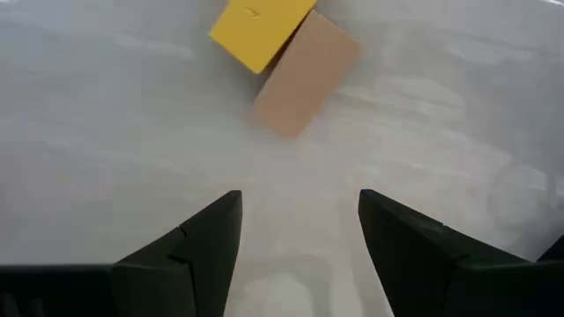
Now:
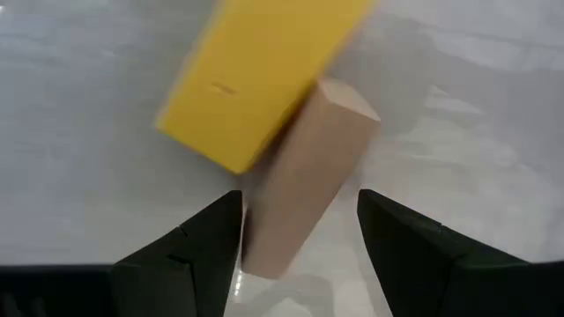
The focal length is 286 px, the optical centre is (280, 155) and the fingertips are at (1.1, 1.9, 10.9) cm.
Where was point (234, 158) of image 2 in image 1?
[256, 61]
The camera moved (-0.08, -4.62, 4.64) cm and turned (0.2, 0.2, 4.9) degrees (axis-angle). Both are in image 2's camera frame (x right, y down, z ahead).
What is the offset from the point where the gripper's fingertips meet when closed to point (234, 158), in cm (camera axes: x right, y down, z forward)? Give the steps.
In image 1: (256, 61)
Lens distortion: small
Without the rotation = (256, 61) rotated by (-0.2, -0.2, -4.9) degrees = (247, 65)
Parallax in y = 65 - 158 = -93 px
Pixels from centre = 65 - 155 = -90 px
Depth = (focal length * move down - pixels from centre * move ahead) / parallax = (286 * (-4.62) - (-90) * 4.64) / (-93) = (-1321.32 - (-417.6)) / (-93) = -903.72 / (-93) = 9.7 cm
Right of the camera = (x - centre x) * depth / focal length = (234 - 280) * 9.7 / 286 = -1.6 cm
Down from the camera = (y - centre y) * depth / focal length = (158 - 155) * 9.7 / 286 = 0.1 cm
Offset = (right, down, depth) - fingertips = (-1.6, 0.1, 9.7) - (1.1, 1.9, 10.9) = (-2.7, -1.8, -1.2) cm
Between the fingers? no
